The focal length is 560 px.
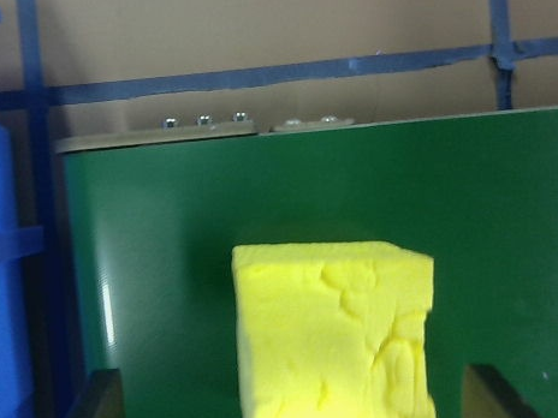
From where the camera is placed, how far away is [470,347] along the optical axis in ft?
0.74

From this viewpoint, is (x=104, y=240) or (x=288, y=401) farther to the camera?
(x=104, y=240)

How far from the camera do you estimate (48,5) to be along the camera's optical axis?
0.27 metres

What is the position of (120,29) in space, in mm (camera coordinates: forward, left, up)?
(277, 81, 92)

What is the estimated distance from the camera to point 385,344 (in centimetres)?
18.2

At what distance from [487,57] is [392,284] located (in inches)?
6.30

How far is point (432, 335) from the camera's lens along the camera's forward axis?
8.79 inches

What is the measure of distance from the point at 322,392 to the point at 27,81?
211 mm

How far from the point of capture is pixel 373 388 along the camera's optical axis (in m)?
0.18

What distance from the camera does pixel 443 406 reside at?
0.22m

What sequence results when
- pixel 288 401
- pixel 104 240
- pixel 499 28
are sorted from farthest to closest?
pixel 499 28 → pixel 104 240 → pixel 288 401

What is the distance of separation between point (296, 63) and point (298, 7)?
0.03m

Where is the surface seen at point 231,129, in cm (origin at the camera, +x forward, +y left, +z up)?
(21.6, 1.9, 3.1)

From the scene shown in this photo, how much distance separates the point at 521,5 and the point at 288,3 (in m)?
0.12

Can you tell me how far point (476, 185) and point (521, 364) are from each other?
72 millimetres

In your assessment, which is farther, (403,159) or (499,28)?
(499,28)

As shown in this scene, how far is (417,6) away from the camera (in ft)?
0.93

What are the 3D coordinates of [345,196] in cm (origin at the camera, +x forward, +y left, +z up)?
(21.8, -2.6, 0.5)

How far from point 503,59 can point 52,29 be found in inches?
9.08

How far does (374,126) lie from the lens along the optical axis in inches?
8.54

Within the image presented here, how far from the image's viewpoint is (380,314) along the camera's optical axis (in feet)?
0.60

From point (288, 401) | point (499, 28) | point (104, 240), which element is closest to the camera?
point (288, 401)
